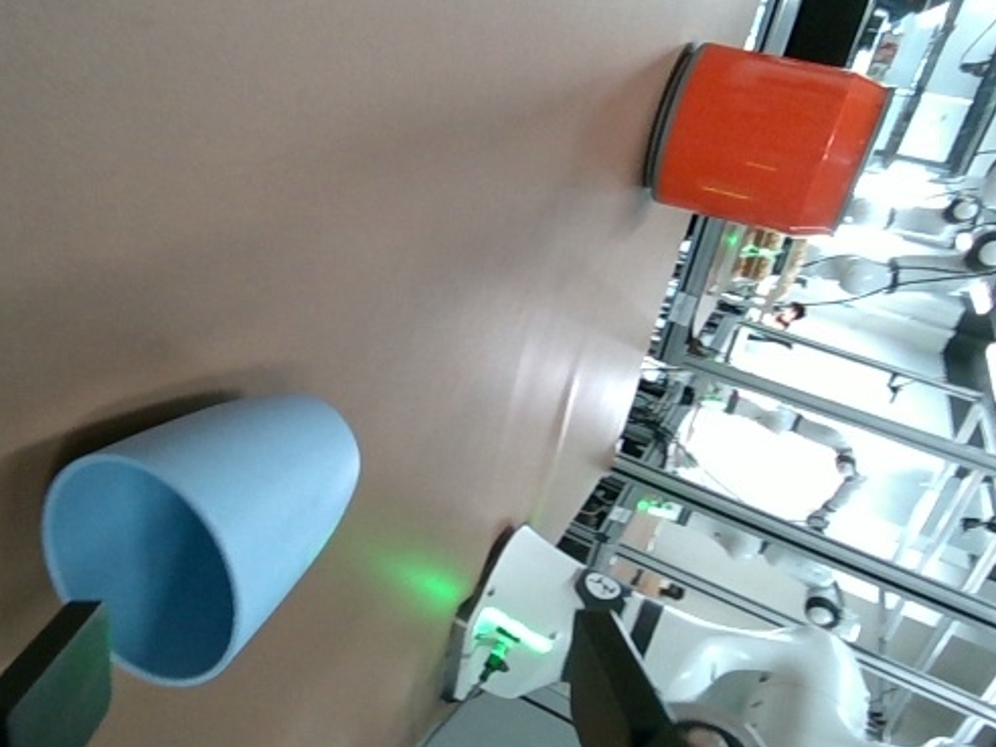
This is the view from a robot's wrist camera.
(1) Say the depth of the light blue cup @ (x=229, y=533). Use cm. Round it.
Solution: Approximately 23 cm.
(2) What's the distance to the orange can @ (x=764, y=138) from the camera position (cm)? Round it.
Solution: Somewhere near 79 cm.
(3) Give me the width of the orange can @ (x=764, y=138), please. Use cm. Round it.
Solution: My estimate is 20 cm.
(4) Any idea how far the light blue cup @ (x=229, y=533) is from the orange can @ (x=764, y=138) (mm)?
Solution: Close to 751 mm.
